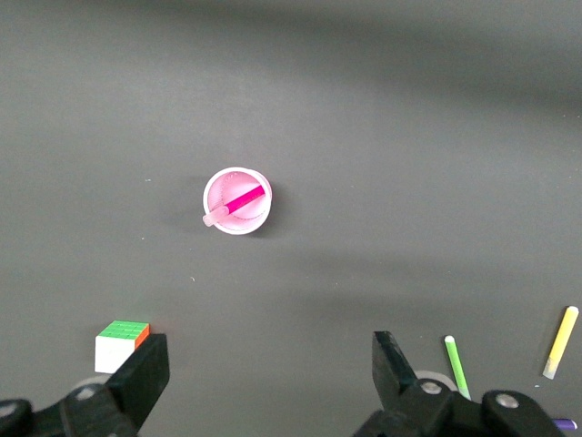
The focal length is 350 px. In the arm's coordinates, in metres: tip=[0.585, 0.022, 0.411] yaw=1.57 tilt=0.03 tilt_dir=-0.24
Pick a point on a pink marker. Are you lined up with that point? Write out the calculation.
Pink marker: pixel (223, 211)
Spot straight below the gripper: (289, 230)
Offset right in the picture ≈ -0.087 m
Offset up in the picture ≈ 0.041 m
Picture right, in the arm's axes = (cos(yaw), sin(yaw)) = (cos(1.57), sin(1.57)) = (0.001, 1.000)
Picture up, in the arm's axes = (-sin(yaw), cos(yaw)) = (-1.000, 0.001)
Move = offset right * picture right + offset up * picture up = -0.087 * (0.001, 1.000) + 0.041 * (-1.000, 0.001) = (-0.041, -0.087) m
Target = tip + move = (0.585, 0.022) + (-0.041, -0.087) = (0.544, -0.065) m
Length of the move = sqrt((-0.041)^2 + (-0.087)^2) = 0.096 m
Lined up (within 0.02 m)? 0.096 >= 0.02, so no
